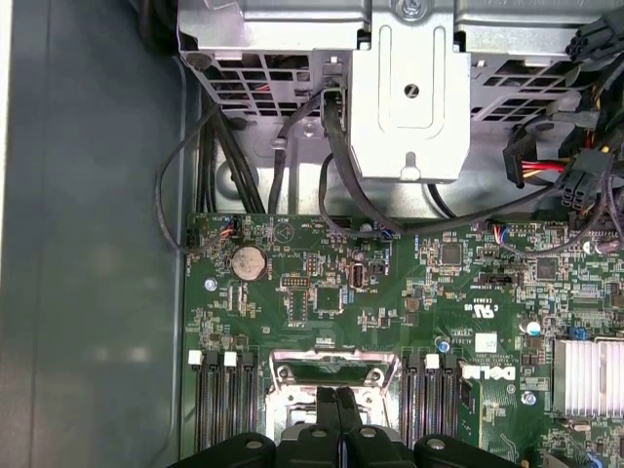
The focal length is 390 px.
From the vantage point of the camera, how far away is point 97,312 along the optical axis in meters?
0.150

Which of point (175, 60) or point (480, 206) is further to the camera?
point (480, 206)

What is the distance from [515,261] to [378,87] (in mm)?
146

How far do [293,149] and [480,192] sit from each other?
124 mm

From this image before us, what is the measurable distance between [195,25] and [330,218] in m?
0.115

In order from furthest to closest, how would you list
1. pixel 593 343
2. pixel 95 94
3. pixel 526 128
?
pixel 526 128
pixel 593 343
pixel 95 94

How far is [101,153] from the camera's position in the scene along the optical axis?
151mm

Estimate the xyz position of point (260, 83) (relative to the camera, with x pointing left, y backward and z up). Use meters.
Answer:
(0.026, -0.196, 0.079)

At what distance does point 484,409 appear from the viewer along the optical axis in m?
0.232

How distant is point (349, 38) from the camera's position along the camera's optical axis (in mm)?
158

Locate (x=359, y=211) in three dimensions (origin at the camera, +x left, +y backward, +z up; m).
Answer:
(-0.029, -0.243, 0.017)

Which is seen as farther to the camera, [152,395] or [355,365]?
[355,365]

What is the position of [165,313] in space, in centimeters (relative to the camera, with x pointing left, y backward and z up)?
(8.3, -21.7, -4.2)

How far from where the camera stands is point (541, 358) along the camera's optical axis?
0.231 meters

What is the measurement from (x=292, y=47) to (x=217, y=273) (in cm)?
13.7

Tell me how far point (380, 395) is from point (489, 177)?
15.3 centimetres

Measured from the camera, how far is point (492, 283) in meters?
0.232

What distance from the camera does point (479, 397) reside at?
0.660 ft

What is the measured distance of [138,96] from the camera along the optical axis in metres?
0.179

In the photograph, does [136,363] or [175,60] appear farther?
[175,60]

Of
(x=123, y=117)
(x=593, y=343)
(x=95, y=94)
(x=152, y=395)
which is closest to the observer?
(x=95, y=94)

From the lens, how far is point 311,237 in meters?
0.237

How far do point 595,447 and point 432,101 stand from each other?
0.230 metres
